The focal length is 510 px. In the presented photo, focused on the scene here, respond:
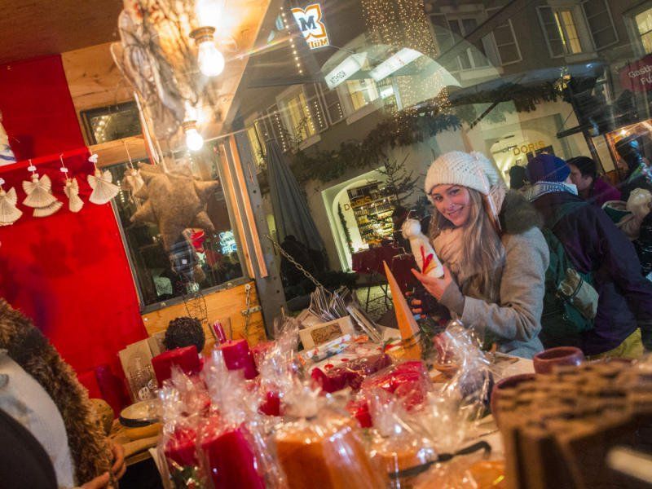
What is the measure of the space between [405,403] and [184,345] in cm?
185

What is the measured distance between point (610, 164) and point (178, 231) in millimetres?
2390

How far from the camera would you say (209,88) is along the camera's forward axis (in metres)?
2.20

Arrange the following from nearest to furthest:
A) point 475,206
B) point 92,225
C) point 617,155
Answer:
point 617,155 < point 475,206 < point 92,225

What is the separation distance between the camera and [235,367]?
6.77 ft

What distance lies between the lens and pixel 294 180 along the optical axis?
12.0 feet

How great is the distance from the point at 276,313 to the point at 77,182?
5.15 ft

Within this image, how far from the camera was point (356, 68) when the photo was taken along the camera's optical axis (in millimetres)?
2818

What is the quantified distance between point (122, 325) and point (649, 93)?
3.12 metres

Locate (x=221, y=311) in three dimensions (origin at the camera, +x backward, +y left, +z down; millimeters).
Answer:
(-3533, 722, 464)

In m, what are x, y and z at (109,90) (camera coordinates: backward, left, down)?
(-3.55, 1.50, -1.07)

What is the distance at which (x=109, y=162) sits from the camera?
3416mm

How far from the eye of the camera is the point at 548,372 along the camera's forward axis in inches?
37.6

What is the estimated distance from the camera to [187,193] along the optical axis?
3.15 meters

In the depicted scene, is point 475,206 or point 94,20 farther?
point 94,20

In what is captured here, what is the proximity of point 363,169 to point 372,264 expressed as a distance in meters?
0.55

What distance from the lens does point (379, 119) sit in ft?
8.95

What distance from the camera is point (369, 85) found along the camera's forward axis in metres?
2.73

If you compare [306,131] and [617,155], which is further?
[306,131]

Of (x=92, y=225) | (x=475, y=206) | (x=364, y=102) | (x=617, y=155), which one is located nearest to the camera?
(x=617, y=155)

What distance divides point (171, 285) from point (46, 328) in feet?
2.62

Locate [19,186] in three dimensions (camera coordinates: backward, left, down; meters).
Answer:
(-3.23, 1.94, -0.37)
